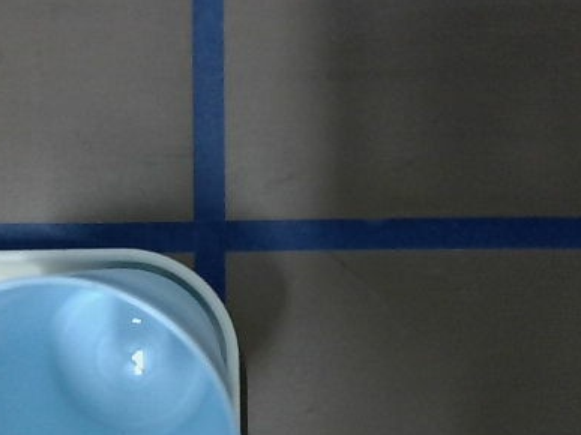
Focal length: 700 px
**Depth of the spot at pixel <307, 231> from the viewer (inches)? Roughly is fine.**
9 inches

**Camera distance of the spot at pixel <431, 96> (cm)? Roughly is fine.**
22 centimetres

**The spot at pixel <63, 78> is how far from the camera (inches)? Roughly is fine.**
8 inches

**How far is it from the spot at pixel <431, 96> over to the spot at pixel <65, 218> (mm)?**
121 millimetres

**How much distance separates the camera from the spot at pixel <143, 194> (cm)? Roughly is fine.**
22 centimetres

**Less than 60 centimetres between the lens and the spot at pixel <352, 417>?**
Yes

